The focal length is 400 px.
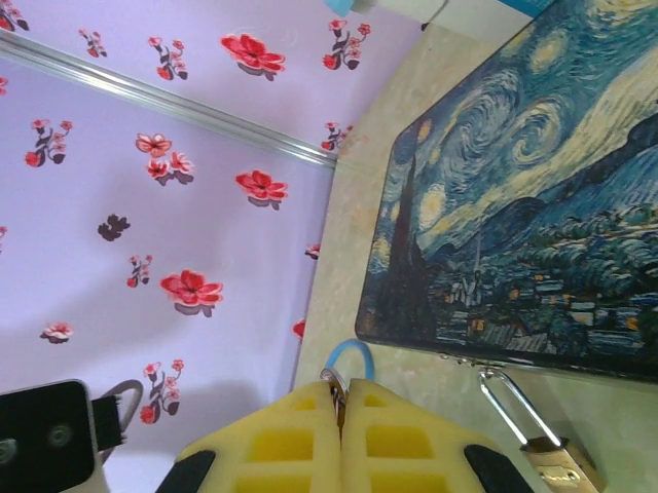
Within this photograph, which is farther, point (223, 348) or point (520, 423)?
point (223, 348)

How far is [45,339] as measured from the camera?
67.4cm

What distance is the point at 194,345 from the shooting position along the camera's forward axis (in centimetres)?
75.7

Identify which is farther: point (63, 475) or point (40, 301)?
point (40, 301)

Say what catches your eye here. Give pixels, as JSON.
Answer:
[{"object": "silver shackle", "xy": [525, 404]}]

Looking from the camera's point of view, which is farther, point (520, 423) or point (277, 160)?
point (277, 160)

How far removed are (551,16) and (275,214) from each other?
741 mm

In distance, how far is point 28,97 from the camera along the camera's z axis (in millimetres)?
775

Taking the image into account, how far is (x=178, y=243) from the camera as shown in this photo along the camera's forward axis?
80.2cm

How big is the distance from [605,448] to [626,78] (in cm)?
17.3

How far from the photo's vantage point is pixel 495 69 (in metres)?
0.23

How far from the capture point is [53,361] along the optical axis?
2.195 feet

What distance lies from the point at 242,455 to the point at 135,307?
766mm

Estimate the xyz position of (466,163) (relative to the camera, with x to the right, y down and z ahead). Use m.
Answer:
(0.078, -0.048, 0.231)

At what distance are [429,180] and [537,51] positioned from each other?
0.315 ft

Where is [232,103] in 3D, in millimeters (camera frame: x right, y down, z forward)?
(-214, -312, 863)

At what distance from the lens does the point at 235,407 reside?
0.75m

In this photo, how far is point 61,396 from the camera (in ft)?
0.53
